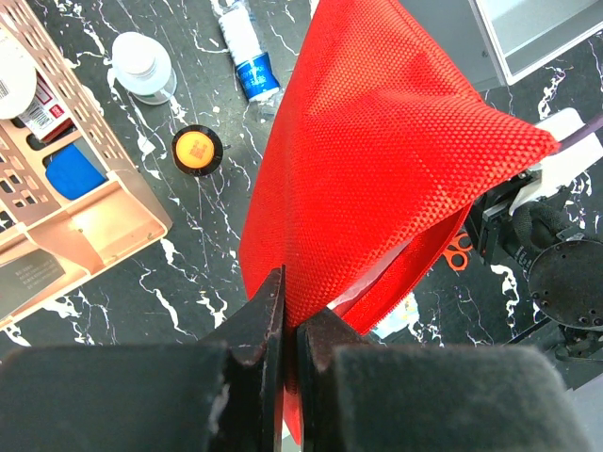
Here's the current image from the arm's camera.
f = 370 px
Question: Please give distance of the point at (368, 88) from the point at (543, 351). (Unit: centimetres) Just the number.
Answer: 56.3

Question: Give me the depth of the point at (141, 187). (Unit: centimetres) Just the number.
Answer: 34.6

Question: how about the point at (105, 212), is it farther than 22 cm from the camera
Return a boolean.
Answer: true

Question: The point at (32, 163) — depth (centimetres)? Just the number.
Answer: 34.9

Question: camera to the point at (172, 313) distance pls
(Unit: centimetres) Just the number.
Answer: 40.9

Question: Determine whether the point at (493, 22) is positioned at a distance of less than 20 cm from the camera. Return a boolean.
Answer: false

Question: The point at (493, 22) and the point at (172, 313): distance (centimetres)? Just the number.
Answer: 49.1

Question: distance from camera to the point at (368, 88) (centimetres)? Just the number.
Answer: 12.1

